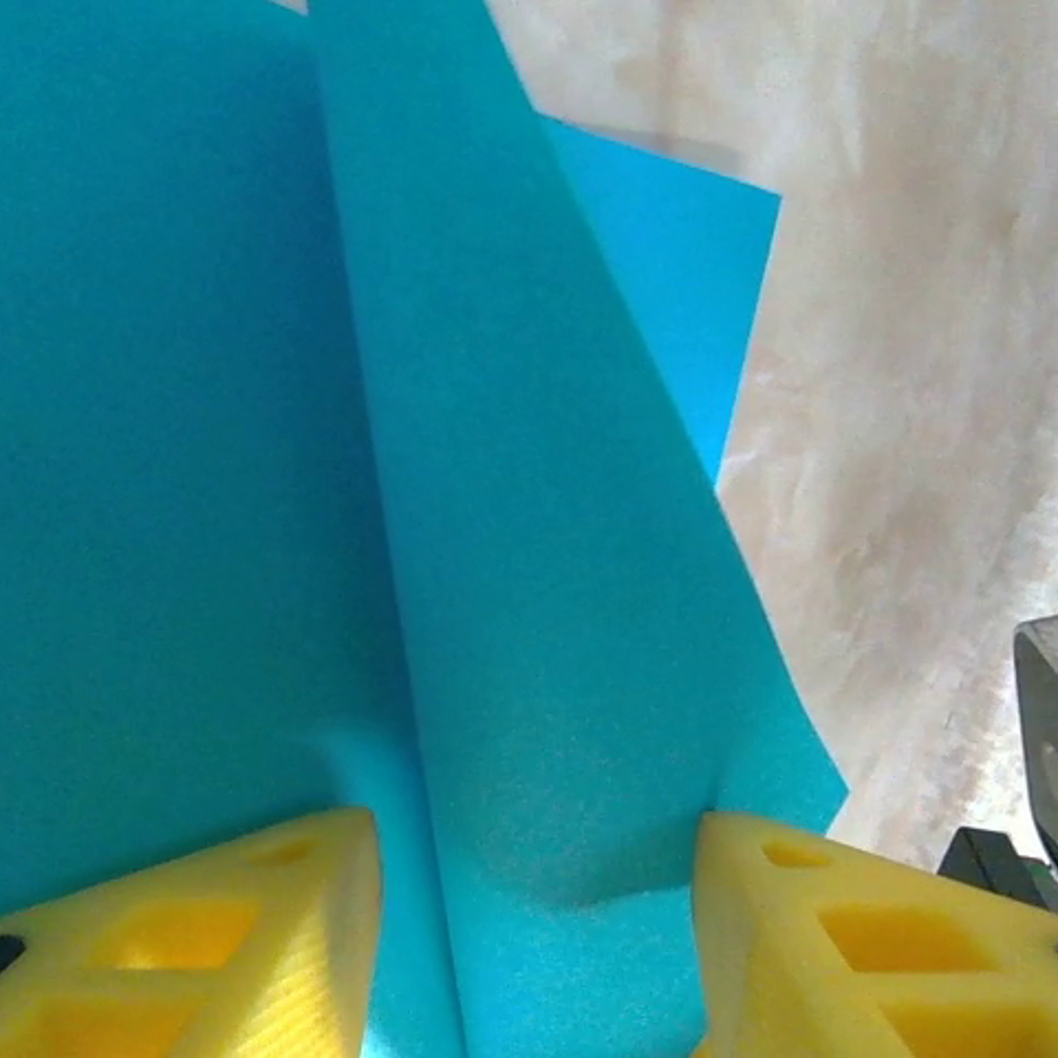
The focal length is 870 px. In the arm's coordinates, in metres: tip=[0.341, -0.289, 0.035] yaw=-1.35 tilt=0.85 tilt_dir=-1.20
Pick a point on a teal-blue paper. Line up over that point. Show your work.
Teal-blue paper: pixel (605, 693)
Where the gripper would land: (520, 842)
Offset right in the image: about 0.007 m
Offset up in the image: about 0.017 m
Image right, in the arm's axes = (cos(yaw), sin(yaw)) = (cos(-1.35), sin(-1.35)) = (0.219, -0.976)
Image up, in the arm's axes = (-sin(yaw), cos(yaw)) = (0.976, 0.219)
Move = offset right * image right + offset up * image up = 0.007 * (0.219, -0.976) + 0.017 * (0.976, 0.219) = (0.018, -0.003) m
Goal = tip + move = (0.341, -0.289) + (0.018, -0.003) = (0.359, -0.292) m
Length of the move = sqrt(0.018^2 + (-0.003)^2) = 0.018 m
Lined up to begin with (within 0.02 m)? 0.018 < 0.02, so yes
